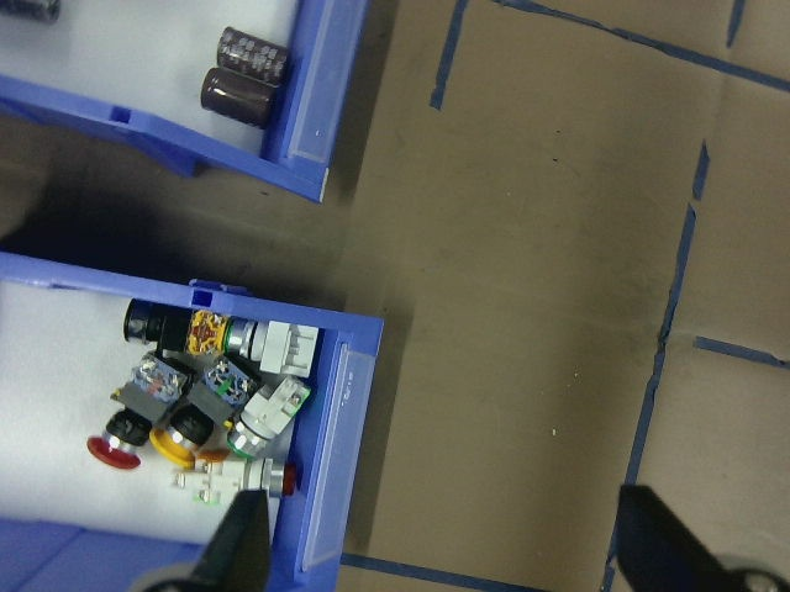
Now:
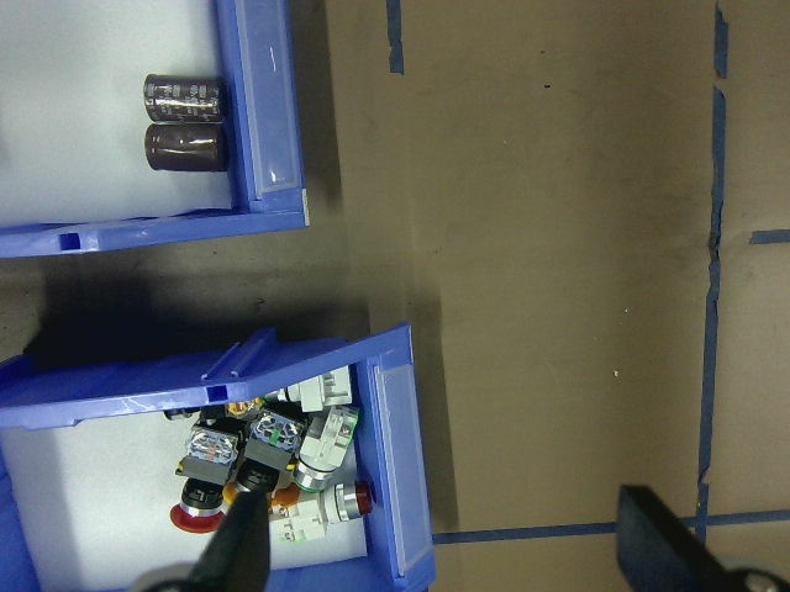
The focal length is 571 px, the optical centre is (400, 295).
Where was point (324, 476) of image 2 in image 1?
[259, 442]
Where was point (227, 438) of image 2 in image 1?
[176, 375]
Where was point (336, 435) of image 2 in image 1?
[285, 401]
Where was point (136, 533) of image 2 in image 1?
[37, 458]
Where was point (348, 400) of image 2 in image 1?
[306, 373]
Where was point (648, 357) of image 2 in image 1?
[585, 425]
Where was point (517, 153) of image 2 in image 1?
[516, 206]
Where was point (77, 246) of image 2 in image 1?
[125, 121]
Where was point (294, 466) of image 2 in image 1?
[231, 425]
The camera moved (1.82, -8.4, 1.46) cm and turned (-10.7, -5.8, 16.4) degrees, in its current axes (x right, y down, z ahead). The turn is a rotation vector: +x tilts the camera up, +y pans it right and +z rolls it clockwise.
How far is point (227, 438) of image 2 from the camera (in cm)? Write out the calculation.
Same point in image 1: (176, 375)
Lens distortion: small
With the camera's turn undone = (176, 375) rotated by (10.7, 5.8, -16.4) degrees = (258, 317)
Shift in y = 317 - 438 = -121 px
Pixels from centre = 317 - 295 = 22 px
Depth = (focal length · move down - pixels from centre · move ahead) / shift = (571 · (-8.4) - 22 · 1.46) / (-121) = (-4796.4 - 32.12) / (-121) = -4828.52 / (-121) = 39.9 cm
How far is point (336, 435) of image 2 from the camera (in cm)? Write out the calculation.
Same point in image 1: (285, 401)
Lens distortion: small
With the camera's turn undone = (285, 401) rotated by (10.7, 5.8, -16.4) degrees = (364, 313)
Shift in y = 313 - 435 = -122 px
Pixels from centre = 313 - 295 = 18 px
Depth = (focal length · move down - pixels from centre · move ahead) / shift = (571 · (-8.4) - 18 · 1.46) / (-122) = (-4796.4 - 26.28) / (-122) = -4822.68 / (-122) = 39.5 cm
